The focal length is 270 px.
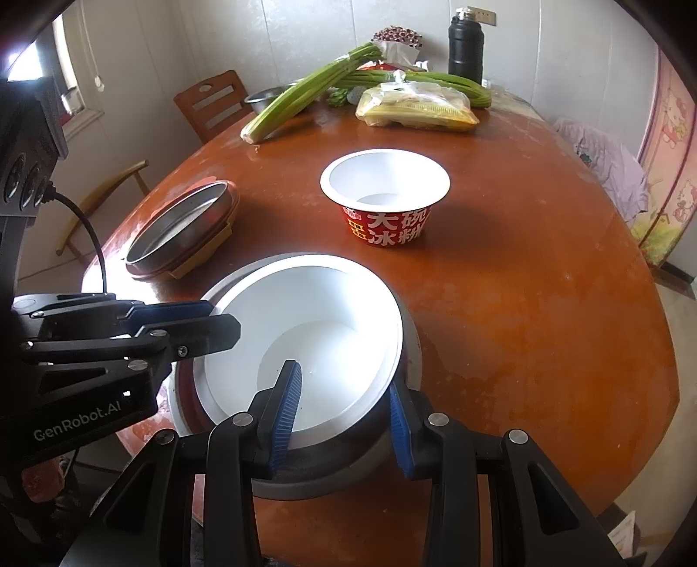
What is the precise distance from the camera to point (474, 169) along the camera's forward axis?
0.998 feet

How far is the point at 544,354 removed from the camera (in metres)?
0.158

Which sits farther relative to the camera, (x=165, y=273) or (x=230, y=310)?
(x=165, y=273)

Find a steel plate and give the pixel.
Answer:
(183, 222)

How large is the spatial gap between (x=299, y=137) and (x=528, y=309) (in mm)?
437

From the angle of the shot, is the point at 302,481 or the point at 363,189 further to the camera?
the point at 363,189

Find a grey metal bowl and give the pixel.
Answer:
(409,349)

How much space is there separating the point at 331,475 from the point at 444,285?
0.159m

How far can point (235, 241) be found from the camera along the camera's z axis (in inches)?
10.23

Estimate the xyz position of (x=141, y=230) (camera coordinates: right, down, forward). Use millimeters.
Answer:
(-248, -83, 253)

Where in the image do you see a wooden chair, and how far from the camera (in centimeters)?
[214,104], 87.8 centimeters

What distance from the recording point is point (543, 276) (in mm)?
196

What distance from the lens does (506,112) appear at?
0.487m

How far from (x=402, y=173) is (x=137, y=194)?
1.153 meters

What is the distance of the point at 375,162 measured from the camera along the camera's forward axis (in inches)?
9.50

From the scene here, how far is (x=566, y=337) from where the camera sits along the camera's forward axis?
16.1 centimetres

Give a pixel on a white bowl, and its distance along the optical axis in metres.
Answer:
(314, 331), 0.163 metres

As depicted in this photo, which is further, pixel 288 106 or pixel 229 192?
pixel 288 106

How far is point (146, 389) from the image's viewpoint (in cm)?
6.2

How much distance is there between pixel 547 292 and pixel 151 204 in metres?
0.570

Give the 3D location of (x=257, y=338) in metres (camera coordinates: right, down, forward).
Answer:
(-0.053, 0.025, 0.158)
